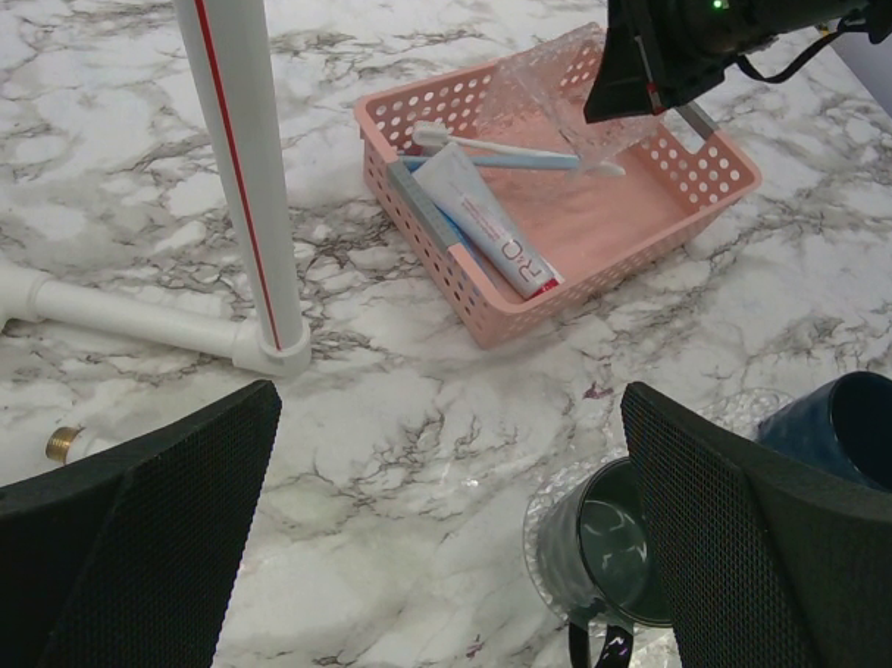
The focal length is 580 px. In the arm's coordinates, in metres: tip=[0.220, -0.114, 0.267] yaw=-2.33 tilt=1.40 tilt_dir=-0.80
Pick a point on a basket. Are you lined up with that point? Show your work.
Basket: pixel (595, 235)
Where the gripper would land if it went straight down: (376, 548)
Offset right in the picture ≈ 0.177 m
Offset up in the picture ≈ 0.273 m
Picture right, in the arm's axes = (cos(yaw), sin(yaw)) = (cos(-2.33), sin(-2.33)) = (-0.688, -0.725)
Picture up, in the arm's axes = (-sin(yaw), cos(yaw)) = (0.725, -0.688)
Move = offset right × picture right + offset up × picture up = 0.177 × (-0.688, -0.725) + 0.273 × (0.725, -0.688) = (0.076, -0.316) m
New position = tip + move = (0.220, -0.114) + (0.076, -0.316) = (0.296, -0.430) m
Distance to move = √(0.076² + (-0.316)²) = 0.325 m
Lined up (within 0.02 m)? 0.325 ≥ 0.02, so no
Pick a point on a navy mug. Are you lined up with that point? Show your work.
Navy mug: pixel (860, 429)
Where the gripper would land if it went straight down: (376, 548)
Offset right in the picture ≈ 0.365 m
Offset up in the picture ≈ 0.090 m
Picture right, in the arm's axes = (cos(yaw), sin(yaw)) = (cos(-2.33), sin(-2.33)) = (-0.688, -0.725)
Picture up, in the arm's axes = (-sin(yaw), cos(yaw)) = (0.725, -0.688)
Move = offset right × picture right + offset up × picture up = 0.365 × (-0.688, -0.725) + 0.090 × (0.725, -0.688) = (-0.186, -0.327) m
New position = tip + move = (0.220, -0.114) + (-0.186, -0.327) = (0.034, -0.441) m
Distance to move = √((-0.186)² + (-0.327)²) = 0.376 m
Lined up (within 0.02 m)? 0.376 ≥ 0.02, so no
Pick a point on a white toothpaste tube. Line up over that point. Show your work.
White toothpaste tube: pixel (448, 175)
Where the gripper would land if it went straight down: (376, 548)
Offset right in the picture ≈ 0.035 m
Offset up in the picture ≈ 0.292 m
Picture right, in the arm's axes = (cos(yaw), sin(yaw)) = (cos(-2.33), sin(-2.33)) = (-0.688, -0.725)
Picture up, in the arm's axes = (-sin(yaw), cos(yaw)) = (0.725, -0.688)
Move = offset right × picture right + offset up × picture up = 0.035 × (-0.688, -0.725) + 0.292 × (0.725, -0.688) = (0.188, -0.226) m
New position = tip + move = (0.220, -0.114) + (0.188, -0.226) = (0.408, -0.340) m
Distance to move = √(0.188² + (-0.226)²) = 0.294 m
Already lined up (within 0.02 m)? 0.294 ≥ 0.02, so no
